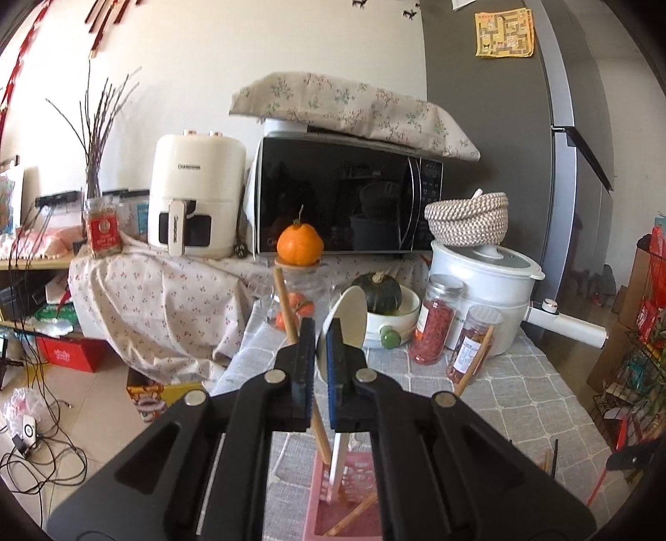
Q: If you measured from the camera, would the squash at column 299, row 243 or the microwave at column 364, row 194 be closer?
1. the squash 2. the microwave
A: 1
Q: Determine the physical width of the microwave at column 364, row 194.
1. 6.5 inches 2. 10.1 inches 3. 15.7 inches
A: 2
